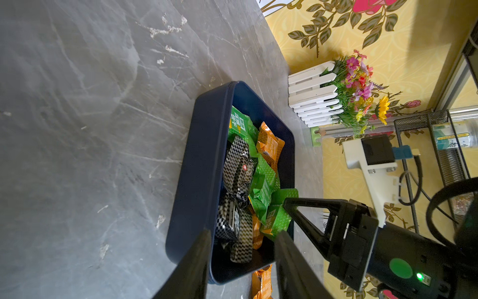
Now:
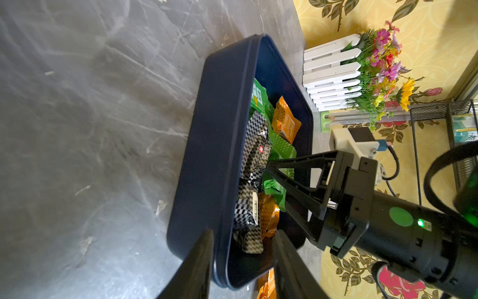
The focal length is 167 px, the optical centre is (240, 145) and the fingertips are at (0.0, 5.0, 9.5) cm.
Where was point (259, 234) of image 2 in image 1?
[247, 246]
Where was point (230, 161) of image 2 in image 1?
[212, 185]
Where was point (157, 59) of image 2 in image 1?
[157, 106]
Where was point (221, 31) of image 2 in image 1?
[208, 75]
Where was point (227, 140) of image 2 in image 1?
[211, 165]
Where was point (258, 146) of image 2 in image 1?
[242, 165]
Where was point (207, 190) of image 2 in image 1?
[196, 205]
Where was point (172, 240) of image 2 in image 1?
[170, 247]
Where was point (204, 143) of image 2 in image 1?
[194, 168]
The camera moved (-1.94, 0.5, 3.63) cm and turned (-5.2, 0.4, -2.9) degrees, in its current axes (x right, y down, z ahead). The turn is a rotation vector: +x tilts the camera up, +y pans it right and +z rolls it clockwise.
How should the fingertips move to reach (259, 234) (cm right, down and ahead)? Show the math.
Same point in image 1: (247, 246)
Lens distortion: small
Corrected for the turn = (247, 246) rotated by (5.2, -0.4, 2.9) degrees = (241, 226)
Parallax in x = 241 - 259 = -18 px
Pixels from centre = 241 - 240 = 1 px
Depth = (focal length * move right - pixels from centre * move ahead) / parallax = (167 * (-1.94) - 1 * 3.63) / (-18) = (-323.98 - 3.63) / (-18) = -327.61 / (-18) = 18.2 cm
Right of the camera ≈ 2.2 cm
Down from the camera ≈ 9.2 cm
Offset = (right, down, depth) - fingertips = (2.2, 9.2, 18.2) - (0.0, 5.0, 9.5) = (2.2, 4.2, 8.7) cm
Would the fingertips close on that exact spot? no
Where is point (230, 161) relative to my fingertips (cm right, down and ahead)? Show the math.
Same point in image 1: (212, 185)
Lens distortion: small
Corrected for the turn = (212, 185) rotated by (5.2, -0.4, 2.9) degrees = (210, 168)
Parallax in x = 210 - 230 = -20 px
Pixels from centre = 210 - 240 = -30 px
Depth = (focal length * move right - pixels from centre * move ahead) / parallax = (167 * (-1.94) - (-30) * 3.63) / (-20) = (-323.98 - (-108.9)) / (-20) = -215.08 / (-20) = 10.8 cm
Right of the camera = (x - centre x) * depth / focal length = (230 - 240) * 10.8 / 167 = -0.6 cm
Down from the camera = (y - centre y) * depth / focal length = (161 - 145) * 10.8 / 167 = 1.0 cm
Offset = (right, down, depth) - fingertips = (-0.6, 1.0, 10.8) - (0.0, 5.0, 9.5) = (-0.6, -4.0, 1.3) cm
Would the fingertips close on that exact spot? no
